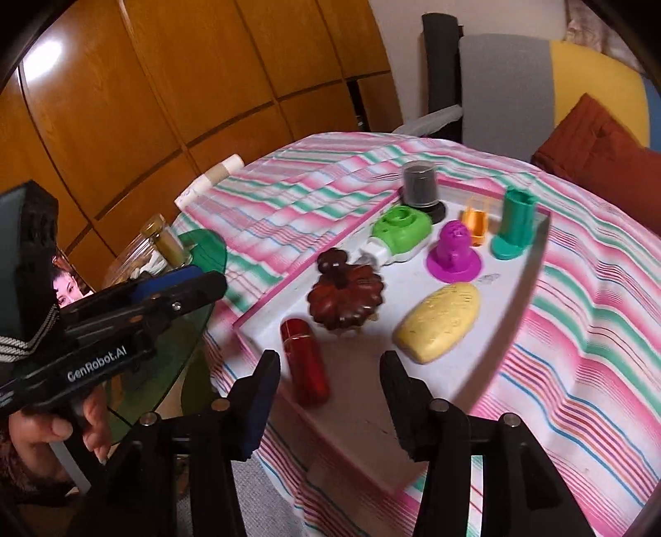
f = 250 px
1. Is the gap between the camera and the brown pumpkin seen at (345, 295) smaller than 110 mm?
No
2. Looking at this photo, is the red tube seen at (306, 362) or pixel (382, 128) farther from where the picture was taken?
Pixel (382, 128)
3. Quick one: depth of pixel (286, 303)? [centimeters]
24.5 cm
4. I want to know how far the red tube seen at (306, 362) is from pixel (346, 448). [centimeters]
6.8 cm
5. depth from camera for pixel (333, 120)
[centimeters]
94.9 cm
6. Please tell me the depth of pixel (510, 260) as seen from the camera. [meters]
0.200 m
